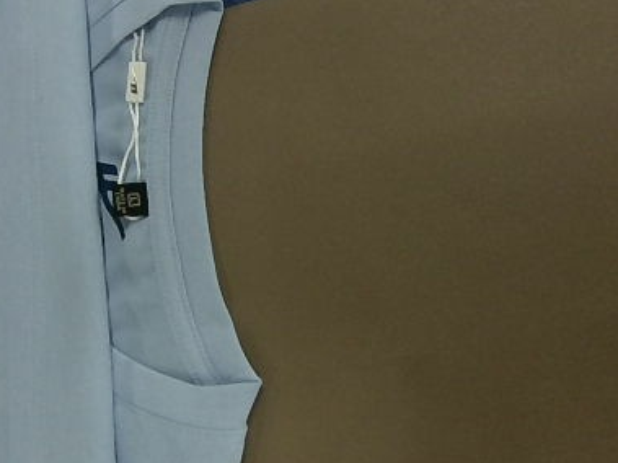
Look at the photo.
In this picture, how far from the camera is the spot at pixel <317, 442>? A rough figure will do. That's 29 centimetres.
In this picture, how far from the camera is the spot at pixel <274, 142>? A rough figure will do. That's 31 centimetres.
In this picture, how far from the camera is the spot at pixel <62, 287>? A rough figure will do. That's 32 centimetres.
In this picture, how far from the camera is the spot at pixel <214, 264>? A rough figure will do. That's 31 centimetres.
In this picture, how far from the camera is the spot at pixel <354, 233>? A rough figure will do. That's 30 centimetres.
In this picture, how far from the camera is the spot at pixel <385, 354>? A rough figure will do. That's 29 centimetres.
